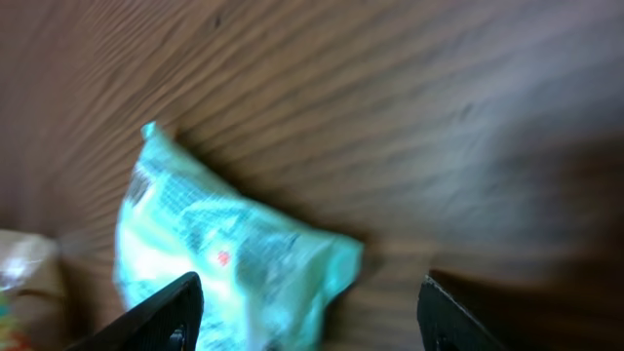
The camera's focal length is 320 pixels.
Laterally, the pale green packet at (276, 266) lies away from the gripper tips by 0.4 in left.
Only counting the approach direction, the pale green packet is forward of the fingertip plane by 0.5 in.
